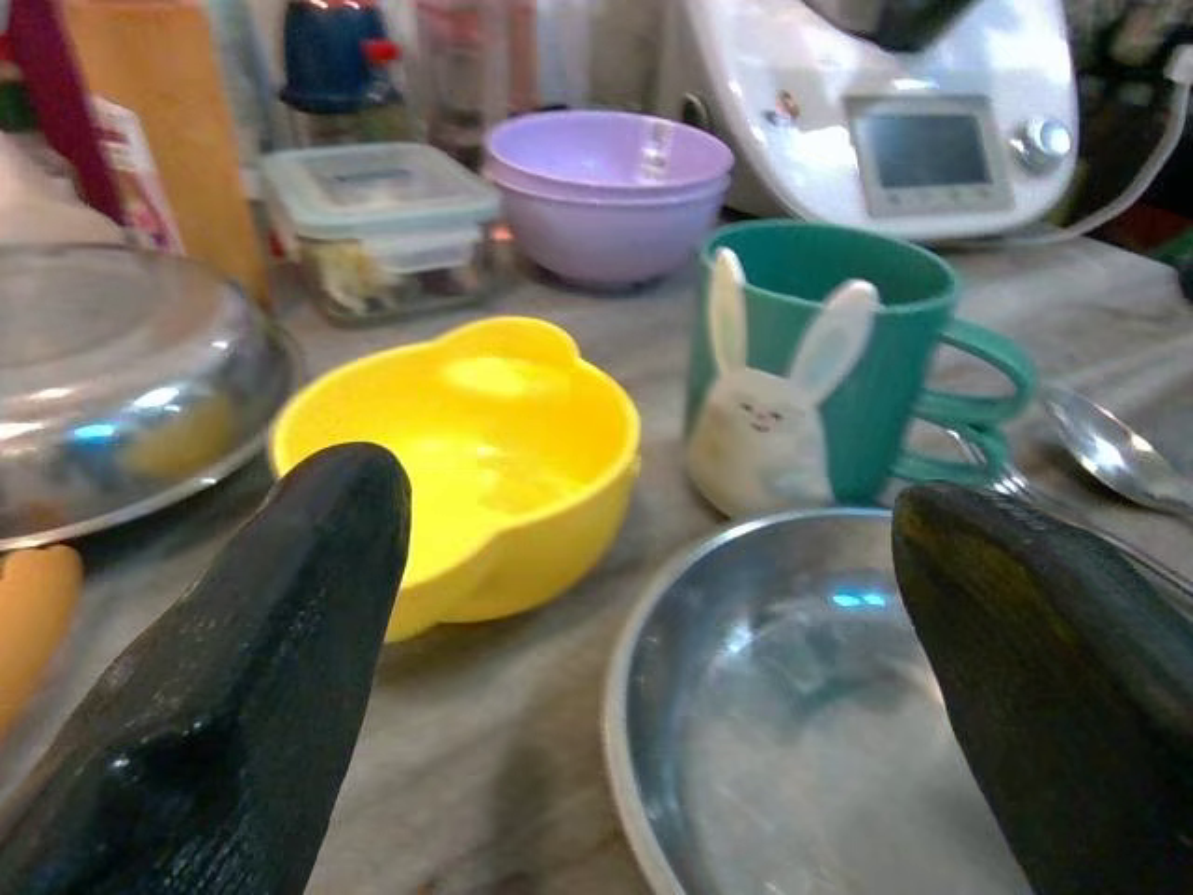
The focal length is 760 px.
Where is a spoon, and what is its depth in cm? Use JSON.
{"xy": [1111, 452], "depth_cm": 29.9}
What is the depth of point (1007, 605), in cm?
7.5
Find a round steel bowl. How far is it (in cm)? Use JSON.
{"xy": [146, 377], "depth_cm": 24.3}
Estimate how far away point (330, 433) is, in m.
0.23
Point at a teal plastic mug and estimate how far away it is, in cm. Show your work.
Pixel: (806, 371)
Endpoints: (690, 368), (1031, 368)
Size in the image = 1031 - 690 = 341 px
Physical size: about 10.0 cm
Depth = focal length * physical size / size in the image = 760 * 10.0 / 341 = 22.3 cm
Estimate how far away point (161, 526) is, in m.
0.26
